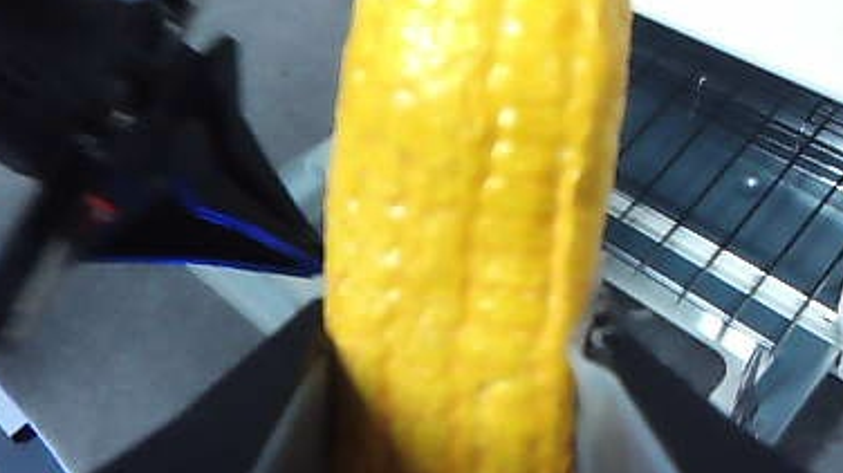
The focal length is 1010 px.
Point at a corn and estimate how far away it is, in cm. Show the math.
Position in the image: (485, 61)
Endpoints: (327, 202), (602, 217)
Span in the image = sqrt((602 - 327)^2 + (217 - 202)^2) = 275 px
True span: about 3.2 cm
Depth = focal length * true span / span in the image = 1010 * 3.2 / 275 = 11.8 cm
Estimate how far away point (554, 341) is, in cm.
11.3
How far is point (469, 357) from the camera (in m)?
0.111
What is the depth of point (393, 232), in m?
0.111
